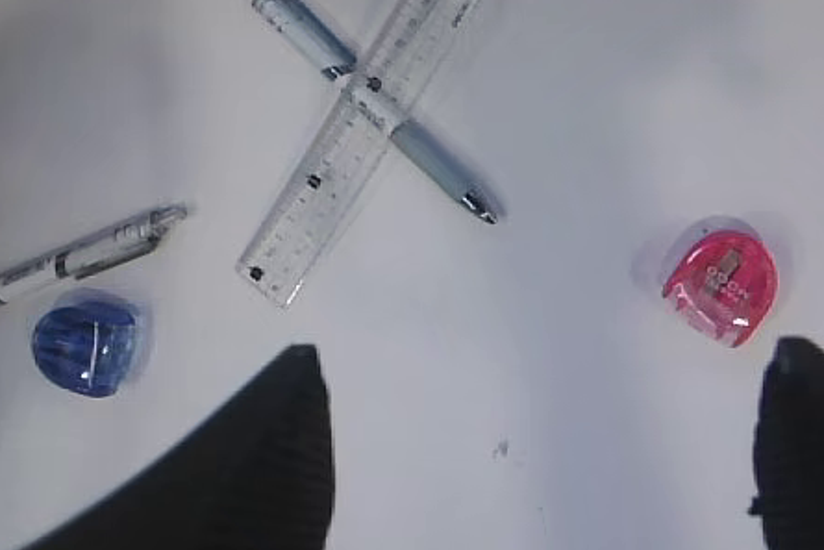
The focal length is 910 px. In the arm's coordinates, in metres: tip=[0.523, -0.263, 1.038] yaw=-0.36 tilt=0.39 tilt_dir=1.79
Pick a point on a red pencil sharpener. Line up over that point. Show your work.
Red pencil sharpener: pixel (721, 286)
Spot straight below the gripper: (659, 175)
Gap right in the picture ≈ 0.026 m
Gap up in the picture ≈ -0.040 m
Picture right, in the arm's axes = (cos(yaw), sin(yaw)) = (cos(-0.36), sin(-0.36)) = (0.936, -0.352)
Picture up, in the arm's axes = (-sin(yaw), cos(yaw)) = (0.352, 0.936)
Move = gap right × picture right + gap up × picture up = 0.026 × (0.936, -0.352) + (-0.040) × (0.352, 0.936) = (0.010, -0.047) m
Target = tip + move = (0.523, -0.263) + (0.010, -0.047) = (0.533, -0.310) m
Length of the move = √(0.010² + (-0.047)²) = 0.048 m
Lined up before the move (within 0.02 m)? 0.048 ≥ 0.02, so no
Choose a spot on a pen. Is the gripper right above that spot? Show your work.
Pen: pixel (128, 239)
Spot straight below the gripper: (659, 175)
Gap right in the picture ≈ -0.228 m
Gap up in the picture ≈ -0.030 m
Picture right, in the arm's axes = (cos(yaw), sin(yaw)) = (cos(-0.36), sin(-0.36)) = (0.936, -0.352)
Picture up, in the arm's axes = (-sin(yaw), cos(yaw)) = (0.352, 0.936)
Move = gap right × picture right + gap up × picture up = -0.228 × (0.936, -0.352) + (-0.030) × (0.352, 0.936) = (-0.224, 0.052) m
Target = tip + move = (0.523, -0.263) + (-0.224, 0.052) = (0.299, -0.211) m
Length of the move = √((-0.224)² + 0.052²) = 0.230 m
Lined up (within 0.02 m)? 0.230 ≥ 0.02, so no
